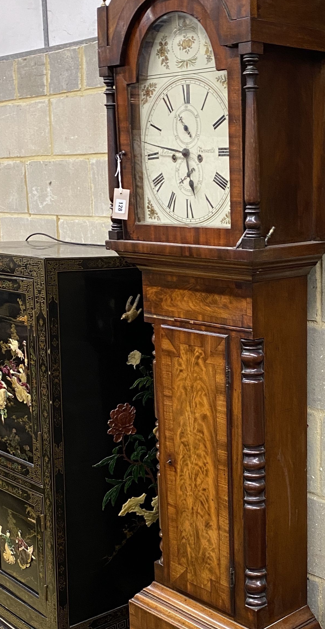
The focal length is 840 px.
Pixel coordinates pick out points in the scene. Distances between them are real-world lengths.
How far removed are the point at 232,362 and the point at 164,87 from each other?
610mm

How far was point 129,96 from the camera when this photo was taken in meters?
1.94

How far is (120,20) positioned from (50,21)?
4.28 feet

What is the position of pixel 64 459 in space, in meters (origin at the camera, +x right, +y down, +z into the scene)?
(-0.28, 0.41, 2.34)

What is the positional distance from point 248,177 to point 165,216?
0.99ft

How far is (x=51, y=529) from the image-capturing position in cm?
236

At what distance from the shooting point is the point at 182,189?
1.84 meters

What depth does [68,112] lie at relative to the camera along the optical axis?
2996 millimetres

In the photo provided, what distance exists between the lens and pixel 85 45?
114 inches

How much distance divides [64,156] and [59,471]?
48.4 inches

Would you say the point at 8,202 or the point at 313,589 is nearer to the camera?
the point at 313,589

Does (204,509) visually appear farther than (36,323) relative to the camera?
No

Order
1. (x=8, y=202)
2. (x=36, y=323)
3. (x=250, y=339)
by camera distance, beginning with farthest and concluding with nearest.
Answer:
(x=8, y=202) > (x=36, y=323) > (x=250, y=339)

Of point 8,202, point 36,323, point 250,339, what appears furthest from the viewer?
point 8,202

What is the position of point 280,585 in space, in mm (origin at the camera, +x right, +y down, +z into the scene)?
(275, 634, 1903)

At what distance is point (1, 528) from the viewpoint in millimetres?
2643

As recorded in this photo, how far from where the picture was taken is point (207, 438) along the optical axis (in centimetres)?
190

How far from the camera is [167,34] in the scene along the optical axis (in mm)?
1822

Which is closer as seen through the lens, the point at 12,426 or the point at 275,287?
the point at 275,287

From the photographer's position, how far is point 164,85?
1.85 meters

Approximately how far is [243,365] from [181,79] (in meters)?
0.62

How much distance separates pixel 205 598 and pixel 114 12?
4.47ft

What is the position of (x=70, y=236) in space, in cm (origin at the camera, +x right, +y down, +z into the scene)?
(-34, -28, 308)
